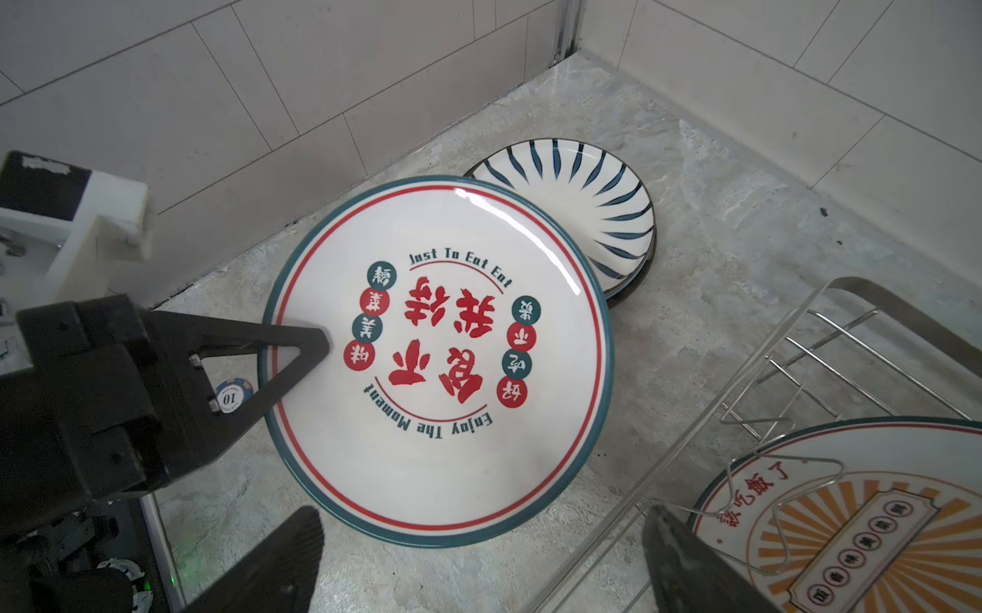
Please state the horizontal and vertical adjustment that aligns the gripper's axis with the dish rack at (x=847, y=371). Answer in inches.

13.3 in to the right, then 3.4 in down

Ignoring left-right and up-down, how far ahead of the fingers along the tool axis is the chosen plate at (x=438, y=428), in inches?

roughly 4.0 in

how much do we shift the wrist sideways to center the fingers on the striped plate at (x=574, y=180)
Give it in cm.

10.6 cm to the right

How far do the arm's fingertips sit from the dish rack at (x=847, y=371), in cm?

roughly 40.4 cm

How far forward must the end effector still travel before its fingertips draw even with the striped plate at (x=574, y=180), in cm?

roughly 34.8 cm

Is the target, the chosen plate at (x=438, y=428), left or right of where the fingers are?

left

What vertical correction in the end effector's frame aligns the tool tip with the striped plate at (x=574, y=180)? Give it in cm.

5.2 cm up

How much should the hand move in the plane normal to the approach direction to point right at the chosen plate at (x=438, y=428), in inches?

1.0 in to the left, then 2.4 in down

